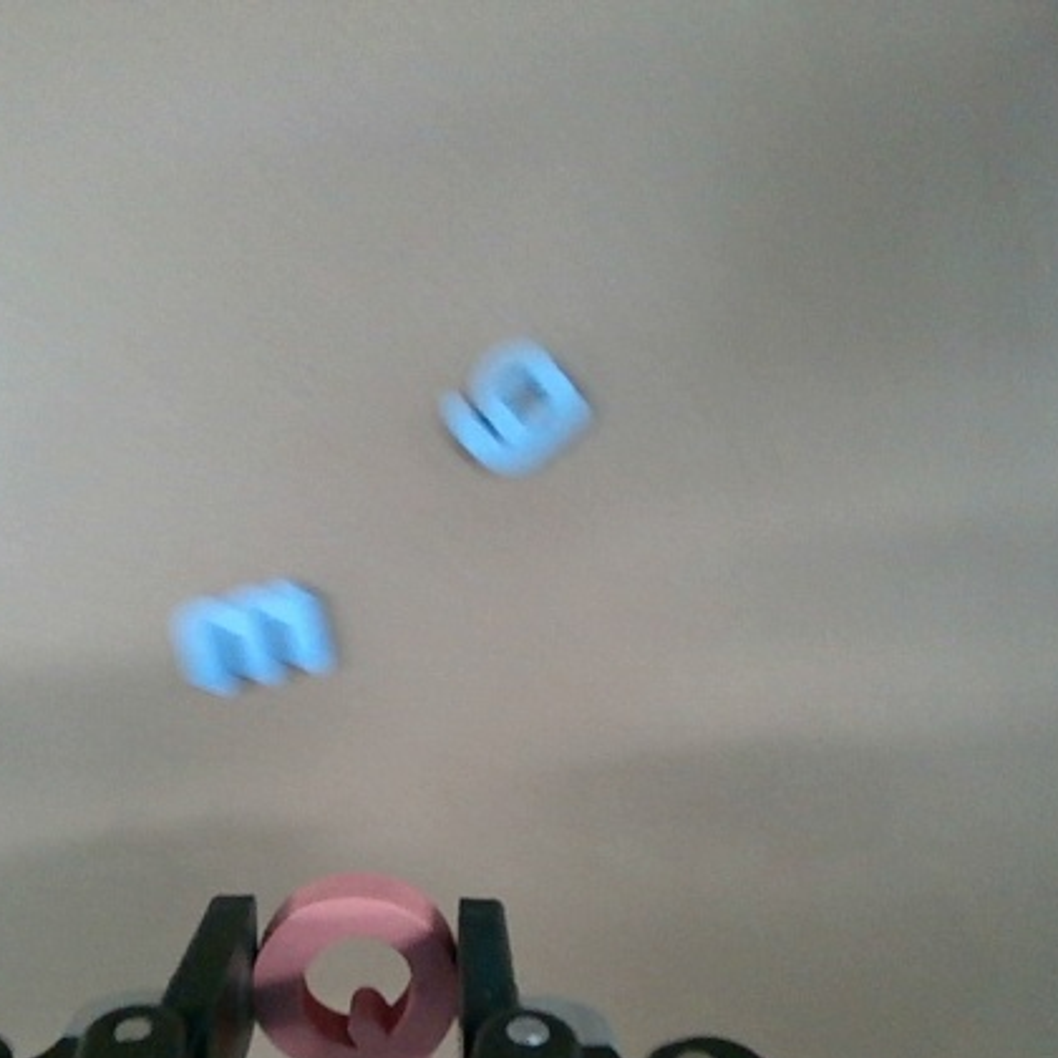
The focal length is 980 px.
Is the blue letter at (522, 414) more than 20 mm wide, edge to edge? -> yes
